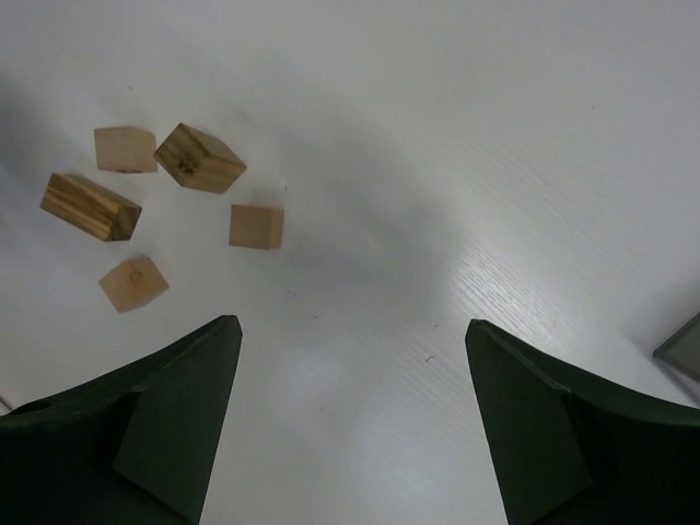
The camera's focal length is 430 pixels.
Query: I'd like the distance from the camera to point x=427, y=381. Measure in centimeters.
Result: ~32.4 centimeters
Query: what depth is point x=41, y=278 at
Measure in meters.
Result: ~0.358 meters
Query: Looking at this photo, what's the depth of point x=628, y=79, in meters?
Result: ~0.287 meters
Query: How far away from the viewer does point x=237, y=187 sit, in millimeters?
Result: ~329 millimeters
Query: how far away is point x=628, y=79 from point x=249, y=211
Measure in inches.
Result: ~10.7 inches
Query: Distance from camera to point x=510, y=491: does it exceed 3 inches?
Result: Yep
